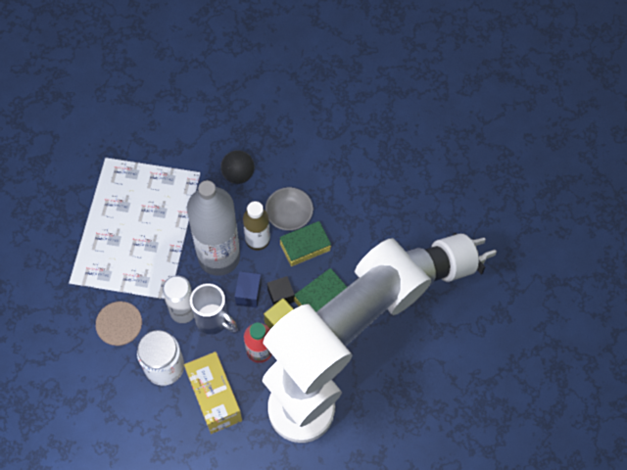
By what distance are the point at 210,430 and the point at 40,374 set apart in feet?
1.186

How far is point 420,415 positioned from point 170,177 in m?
0.731

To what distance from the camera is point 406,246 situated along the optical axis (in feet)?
6.655

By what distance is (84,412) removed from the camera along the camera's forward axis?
1871 mm

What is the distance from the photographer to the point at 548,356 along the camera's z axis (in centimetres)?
193.5

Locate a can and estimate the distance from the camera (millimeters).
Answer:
(178, 299), 1829 millimeters

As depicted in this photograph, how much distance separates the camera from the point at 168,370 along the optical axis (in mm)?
1819

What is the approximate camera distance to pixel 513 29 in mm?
2261

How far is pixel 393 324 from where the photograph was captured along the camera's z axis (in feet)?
6.420

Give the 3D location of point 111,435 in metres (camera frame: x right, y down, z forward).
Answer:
(-0.388, 0.385, 1.854)

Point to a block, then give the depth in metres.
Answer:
[280,291], 1.936 metres

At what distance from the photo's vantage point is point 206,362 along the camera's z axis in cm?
183.0

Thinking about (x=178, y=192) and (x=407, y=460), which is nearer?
(x=407, y=460)

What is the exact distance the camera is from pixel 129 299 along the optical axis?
6.459 ft

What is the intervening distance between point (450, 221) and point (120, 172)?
715mm

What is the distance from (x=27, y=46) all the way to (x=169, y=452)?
3.292 ft

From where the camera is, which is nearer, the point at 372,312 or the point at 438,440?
the point at 372,312

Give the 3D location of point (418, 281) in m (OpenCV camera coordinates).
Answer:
(0.191, 0.084, 1.751)

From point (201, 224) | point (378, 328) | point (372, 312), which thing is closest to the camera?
point (372, 312)
